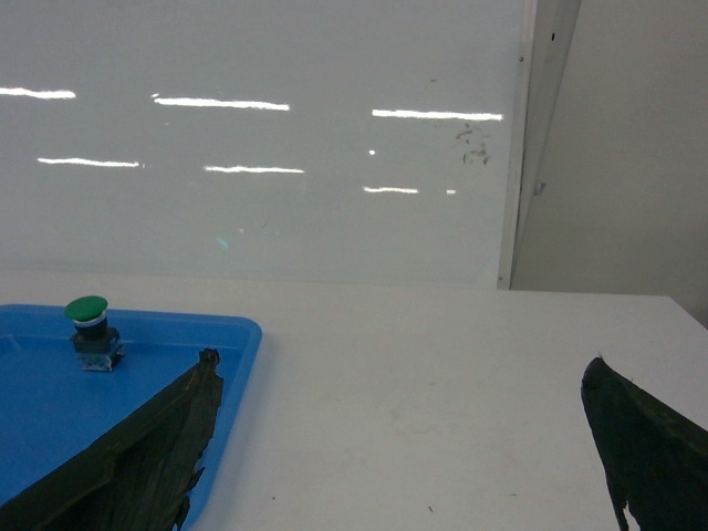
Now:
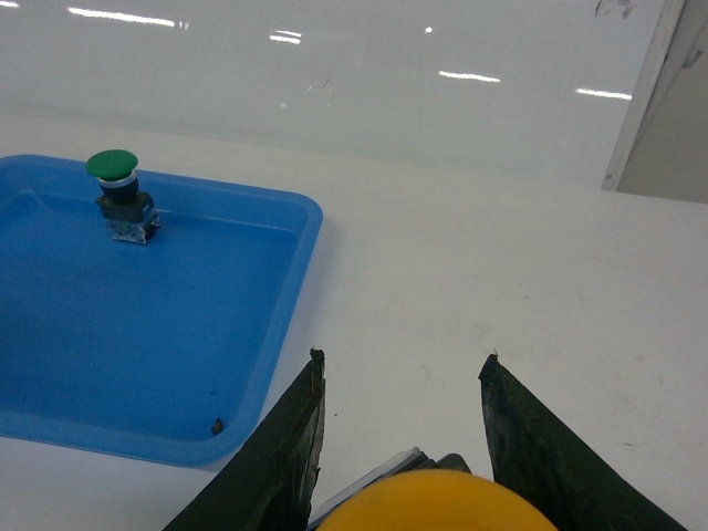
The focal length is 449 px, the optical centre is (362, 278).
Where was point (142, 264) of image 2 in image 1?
[108, 389]
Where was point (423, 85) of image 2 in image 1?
[342, 221]
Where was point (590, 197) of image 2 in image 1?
[487, 297]
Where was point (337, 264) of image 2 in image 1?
[276, 373]
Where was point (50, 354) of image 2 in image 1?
[24, 475]
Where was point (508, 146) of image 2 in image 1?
[417, 262]
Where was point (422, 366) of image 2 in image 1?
[346, 450]
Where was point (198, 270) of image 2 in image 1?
[157, 389]
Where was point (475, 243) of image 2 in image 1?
[391, 344]
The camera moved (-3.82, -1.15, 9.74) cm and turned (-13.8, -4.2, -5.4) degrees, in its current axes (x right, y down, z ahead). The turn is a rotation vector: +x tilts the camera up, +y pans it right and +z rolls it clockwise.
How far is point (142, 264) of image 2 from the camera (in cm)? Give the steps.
Match in image 1: (108, 389)
Lens distortion: small
Without the rotation = (108, 389) rotated by (13.8, 4.2, 5.4) degrees = (151, 256)
Parallax in x = 151 - 142 = 9 px, too small to triangulate
Depth ≈ 37.9 cm
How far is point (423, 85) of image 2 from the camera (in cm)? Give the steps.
Match in image 1: (342, 221)
Lens distortion: small
Without the rotation = (342, 221) rotated by (13.8, 4.2, 5.4) degrees = (386, 105)
Parallax in x = 386 - 423 = -37 px
Pixels from centre = 386 - 362 = 24 px
Depth = (focal length * move right - pixels from centre * move ahead) / parallax = (449 * (-3.82) - 24 * 9.74) / (-37) = (-1715.18 - 233.76) / (-37) = -1948.94 / (-37) = 52.7 cm
